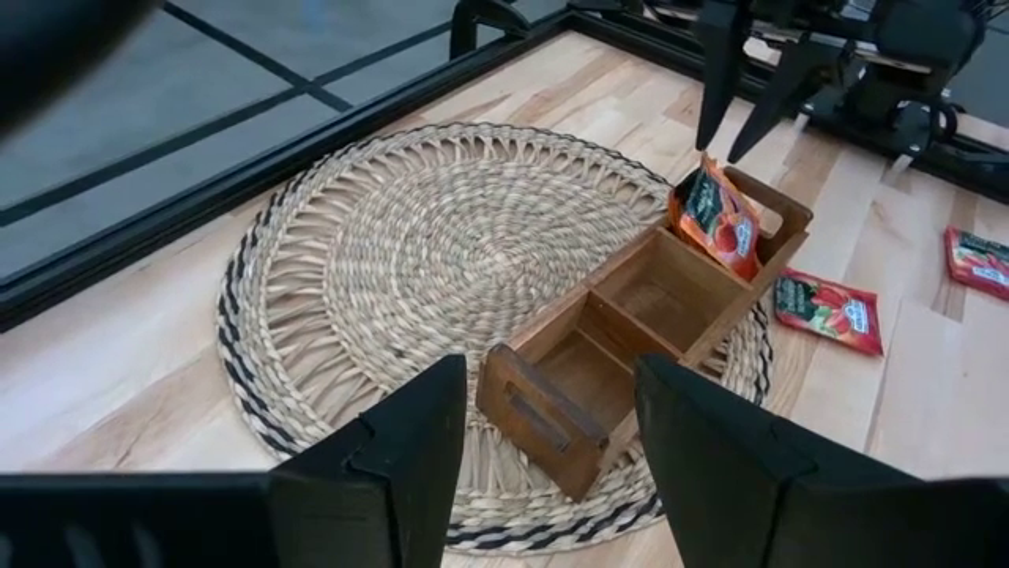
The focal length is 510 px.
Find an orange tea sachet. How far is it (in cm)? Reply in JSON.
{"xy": [713, 215], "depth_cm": 33.7}
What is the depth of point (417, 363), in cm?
30.9
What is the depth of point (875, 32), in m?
0.266
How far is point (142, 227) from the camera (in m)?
0.343
